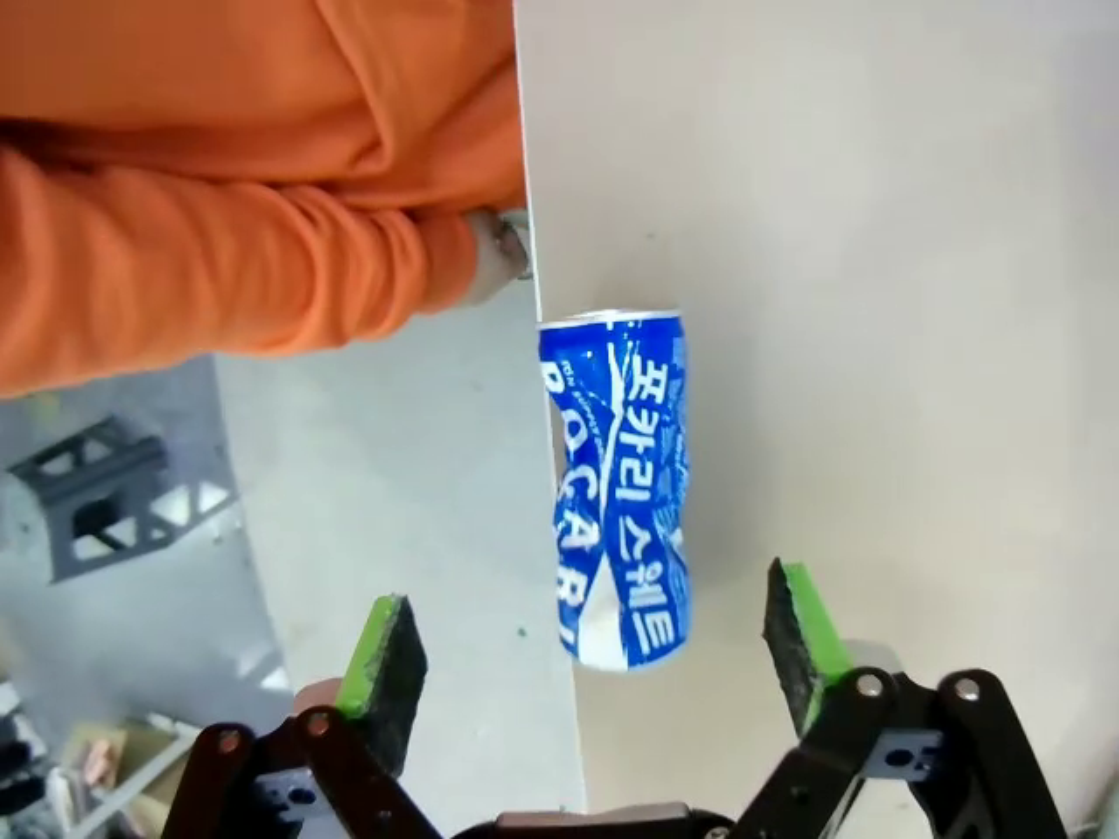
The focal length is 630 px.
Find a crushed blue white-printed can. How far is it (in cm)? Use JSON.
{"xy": [616, 513], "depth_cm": 21.2}
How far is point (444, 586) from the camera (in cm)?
131.5
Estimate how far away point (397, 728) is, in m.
0.111
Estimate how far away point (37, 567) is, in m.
1.174
